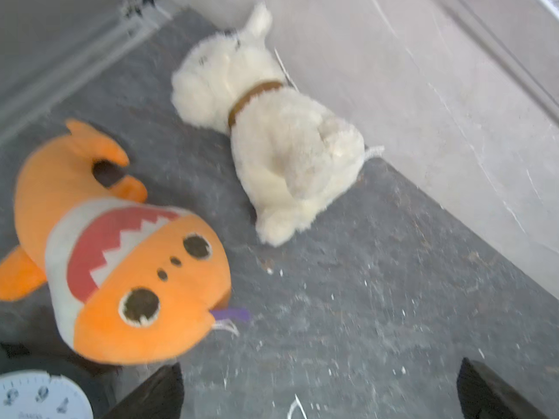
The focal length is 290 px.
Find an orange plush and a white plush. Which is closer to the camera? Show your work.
Orange plush: pixel (130, 261), depth ≈ 19.5 cm
White plush: pixel (300, 156), depth ≈ 27.3 cm
Compare the depths: 19.5 < 27.3
Closer to the camera: orange plush
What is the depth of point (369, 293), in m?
0.39
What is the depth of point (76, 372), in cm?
20.2
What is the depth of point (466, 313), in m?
0.48
